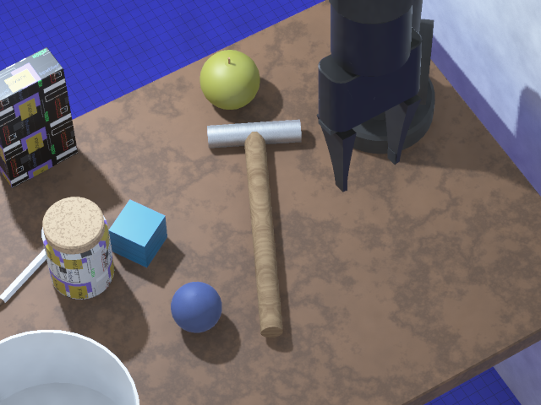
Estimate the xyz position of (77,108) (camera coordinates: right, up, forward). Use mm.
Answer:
(-316, 154, 2960)

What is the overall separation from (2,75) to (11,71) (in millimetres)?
11

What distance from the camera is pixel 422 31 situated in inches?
80.54

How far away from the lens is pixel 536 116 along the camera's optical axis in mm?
2179

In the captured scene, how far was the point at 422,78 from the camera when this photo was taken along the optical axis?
2040 mm

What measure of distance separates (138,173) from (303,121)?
20.8cm

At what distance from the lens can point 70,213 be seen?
1.967 meters

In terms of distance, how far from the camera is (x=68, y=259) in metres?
1.958

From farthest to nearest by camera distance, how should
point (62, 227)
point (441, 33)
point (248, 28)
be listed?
point (248, 28) → point (441, 33) → point (62, 227)

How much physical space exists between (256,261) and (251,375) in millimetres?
134

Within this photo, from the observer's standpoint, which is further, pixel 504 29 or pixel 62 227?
pixel 504 29

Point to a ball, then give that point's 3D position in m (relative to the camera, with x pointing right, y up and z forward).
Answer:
[196, 307], at (-0.081, -0.115, 1.972)

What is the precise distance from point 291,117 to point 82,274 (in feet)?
1.139

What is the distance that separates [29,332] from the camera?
1886 millimetres

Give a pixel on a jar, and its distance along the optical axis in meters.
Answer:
(78,248), 1.945 meters

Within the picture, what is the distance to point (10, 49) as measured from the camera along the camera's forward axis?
9.927 ft

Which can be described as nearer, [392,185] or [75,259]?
[75,259]

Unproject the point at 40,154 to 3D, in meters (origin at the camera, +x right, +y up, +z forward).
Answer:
(-0.267, 0.055, 2.100)

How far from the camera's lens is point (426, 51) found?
2.035 meters
